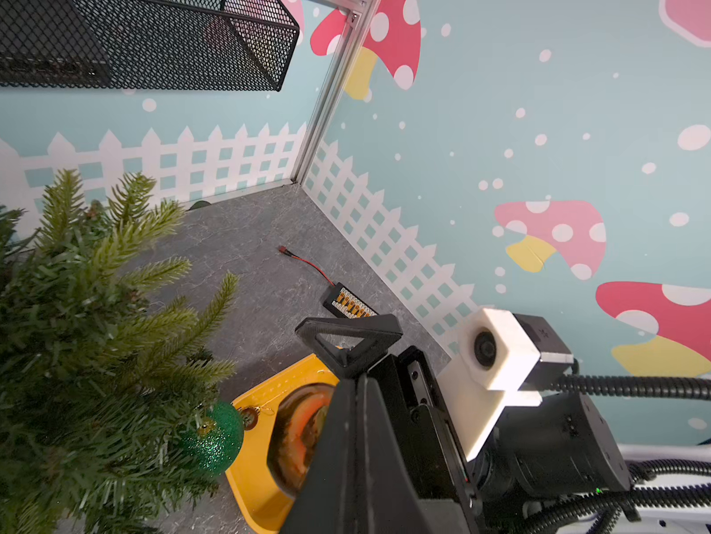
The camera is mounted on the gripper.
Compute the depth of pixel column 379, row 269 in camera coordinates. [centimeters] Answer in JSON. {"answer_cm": 84.4}
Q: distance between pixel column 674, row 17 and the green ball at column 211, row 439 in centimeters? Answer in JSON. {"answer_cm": 70.7}
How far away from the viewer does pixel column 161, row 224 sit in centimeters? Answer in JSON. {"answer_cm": 17.4}
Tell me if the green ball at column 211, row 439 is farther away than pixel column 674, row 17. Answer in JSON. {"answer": false}
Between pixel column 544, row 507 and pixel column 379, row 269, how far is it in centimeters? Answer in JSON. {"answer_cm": 65.8}
